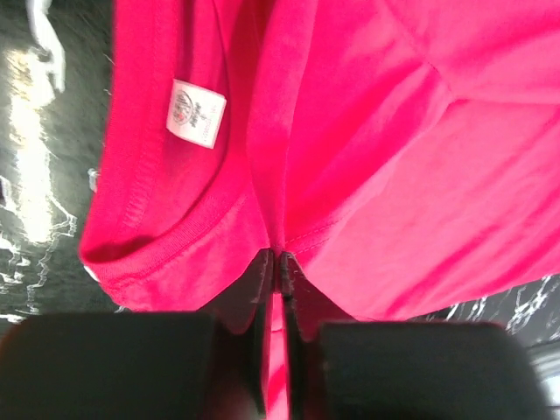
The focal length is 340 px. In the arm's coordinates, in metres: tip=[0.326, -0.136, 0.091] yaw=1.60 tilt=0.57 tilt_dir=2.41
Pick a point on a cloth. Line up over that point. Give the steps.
Cloth: pixel (386, 150)
Where the gripper would land: (229, 194)
Gap right in the picture ≈ 0.105 m
Gap up in the picture ≈ 0.021 m
Picture right, in the arm's axes = (cos(yaw), sin(yaw)) = (cos(1.60), sin(1.60)) = (-0.029, 1.000)
Picture up, in the arm's axes = (-sin(yaw), cos(yaw)) = (-1.000, -0.029)
Move = gap right × picture right + gap up × picture up = 0.105 × (-0.029, 1.000) + 0.021 × (-1.000, -0.029) = (-0.024, 0.104) m
New position = tip + move = (0.326, -0.136) + (-0.024, 0.104) = (0.302, -0.032) m
Distance to move = √((-0.024)² + 0.104²) = 0.107 m
Lined up before moving (within 0.02 m)? 0.107 ≥ 0.02, so no
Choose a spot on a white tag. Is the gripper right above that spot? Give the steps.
White tag: pixel (195, 114)
Where the gripper would land: (229, 194)
Gap right in the picture ≈ -0.018 m
Gap up in the picture ≈ 0.053 m
Picture right, in the arm's axes = (cos(yaw), sin(yaw)) = (cos(1.60), sin(1.60)) = (-0.029, 1.000)
Picture up, in the arm's axes = (-sin(yaw), cos(yaw)) = (-1.000, -0.029)
Move = gap right × picture right + gap up × picture up = -0.018 × (-0.029, 1.000) + 0.053 × (-1.000, -0.029) = (-0.052, -0.020) m
New position = tip + move = (0.326, -0.136) + (-0.052, -0.020) = (0.274, -0.156) m
Distance to move = √((-0.052)² + (-0.020)²) = 0.056 m
Lined up (within 0.02 m)? 0.056 ≥ 0.02, so no
